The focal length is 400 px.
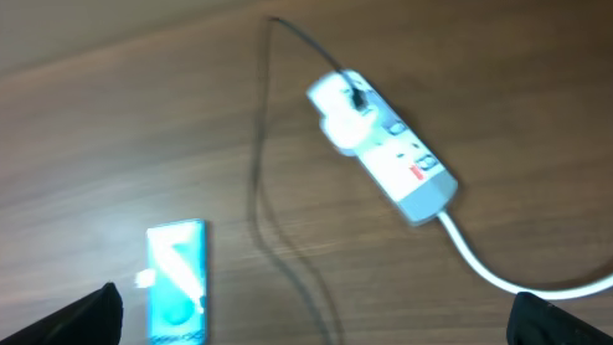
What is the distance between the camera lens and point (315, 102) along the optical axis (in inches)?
19.81

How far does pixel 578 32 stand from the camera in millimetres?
474

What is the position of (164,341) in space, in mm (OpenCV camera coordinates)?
(-162, 194, 466)

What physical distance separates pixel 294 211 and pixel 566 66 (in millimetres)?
365

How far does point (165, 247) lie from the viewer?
1.649ft

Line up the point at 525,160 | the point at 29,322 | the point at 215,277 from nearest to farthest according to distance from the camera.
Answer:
the point at 525,160, the point at 215,277, the point at 29,322

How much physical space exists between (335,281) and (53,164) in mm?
457

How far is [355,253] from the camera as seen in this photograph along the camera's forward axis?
1.479ft

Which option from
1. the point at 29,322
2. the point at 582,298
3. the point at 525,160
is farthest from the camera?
the point at 29,322

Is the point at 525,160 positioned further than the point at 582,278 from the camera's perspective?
Yes

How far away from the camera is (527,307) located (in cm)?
8.7

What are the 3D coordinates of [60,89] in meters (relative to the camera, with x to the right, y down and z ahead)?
(-0.400, -0.134, 0.654)

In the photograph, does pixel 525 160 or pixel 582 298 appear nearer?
pixel 582 298

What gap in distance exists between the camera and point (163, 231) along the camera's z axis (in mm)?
511

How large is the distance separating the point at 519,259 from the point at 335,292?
194mm

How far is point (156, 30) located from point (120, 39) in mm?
65

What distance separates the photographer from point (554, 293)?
0.39m

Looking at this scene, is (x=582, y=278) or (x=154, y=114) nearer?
(x=582, y=278)

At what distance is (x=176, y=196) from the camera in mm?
532

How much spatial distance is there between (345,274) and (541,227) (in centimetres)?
21.1

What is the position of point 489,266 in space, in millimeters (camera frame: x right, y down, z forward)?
(189, 97, 413)

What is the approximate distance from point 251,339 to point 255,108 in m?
0.29

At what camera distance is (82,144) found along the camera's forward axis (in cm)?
60.3
